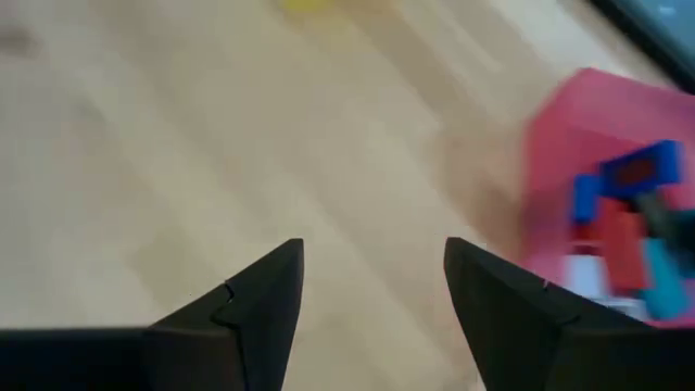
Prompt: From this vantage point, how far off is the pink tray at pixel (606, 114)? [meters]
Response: 0.324m.

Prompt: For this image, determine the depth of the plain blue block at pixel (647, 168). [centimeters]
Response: 28.8cm.

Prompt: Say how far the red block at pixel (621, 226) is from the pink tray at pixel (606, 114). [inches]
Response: 4.2in.

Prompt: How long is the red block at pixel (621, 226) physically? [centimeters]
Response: 7.9cm.

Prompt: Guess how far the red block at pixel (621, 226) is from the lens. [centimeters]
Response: 29.3cm.

